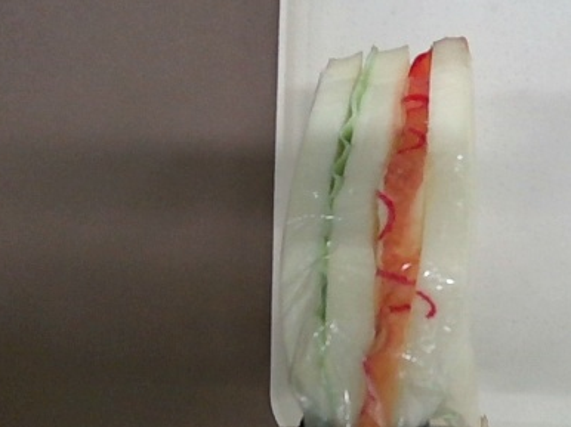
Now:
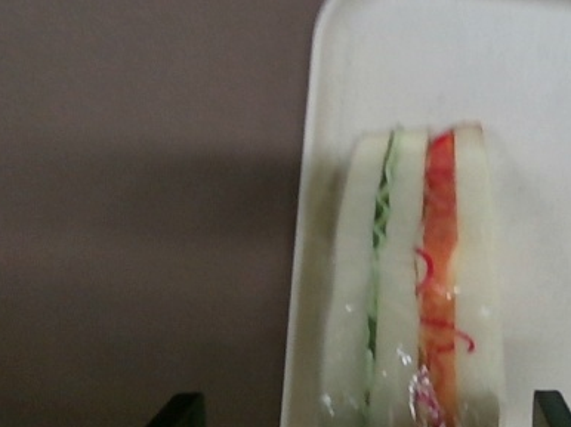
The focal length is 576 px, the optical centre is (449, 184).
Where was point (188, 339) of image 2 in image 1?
[190, 235]
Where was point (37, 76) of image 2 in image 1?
[41, 9]
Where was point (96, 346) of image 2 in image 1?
[111, 245]
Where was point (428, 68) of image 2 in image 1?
out of view
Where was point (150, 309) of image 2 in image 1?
[155, 211]
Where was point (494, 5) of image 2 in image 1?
out of view
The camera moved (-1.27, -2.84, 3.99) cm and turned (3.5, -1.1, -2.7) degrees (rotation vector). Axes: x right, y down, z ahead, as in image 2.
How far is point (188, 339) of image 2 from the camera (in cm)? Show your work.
Same point in image 1: (190, 235)
Lens distortion: small
Without the rotation = (190, 235) rotated by (-3.5, 1.1, 2.7) degrees = (199, 258)
Shift in y = 258 - 339 = -81 px
Pixels from centre = 258 - 184 = 74 px
Depth = (focal length * move down - pixels from centre * move ahead) / shift = (576 * (-2.84) - 74 * 3.99) / (-81) = (-1635.84 - 295.26) / (-81) = -1931.1 / (-81) = 23.8 cm
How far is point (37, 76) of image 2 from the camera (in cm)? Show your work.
Same point in image 1: (41, 9)
Lens distortion: small
Without the rotation = (41, 9) rotated by (-3.5, 1.1, 2.7) degrees = (72, 31)
Shift in y = 31 - 76 = -45 px
Pixels from centre = 31 - 184 = -153 px
Depth = (focal length * move down - pixels from centre * move ahead) / shift = (576 * (-2.84) - (-153) * 3.99) / (-45) = (-1635.84 - (-610.47)) / (-45) = -1025.37 / (-45) = 22.8 cm
